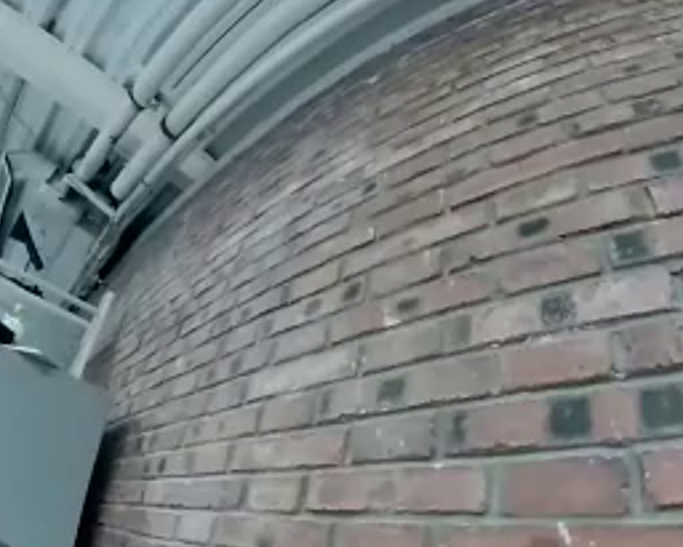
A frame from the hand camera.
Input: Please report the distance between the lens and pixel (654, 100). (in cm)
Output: 47.8
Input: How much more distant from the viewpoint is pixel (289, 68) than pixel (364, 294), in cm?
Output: 102.1
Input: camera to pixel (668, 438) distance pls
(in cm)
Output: 23.8
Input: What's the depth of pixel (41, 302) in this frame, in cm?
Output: 135.1
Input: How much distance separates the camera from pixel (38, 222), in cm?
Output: 202.0
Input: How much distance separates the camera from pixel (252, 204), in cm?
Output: 115.6
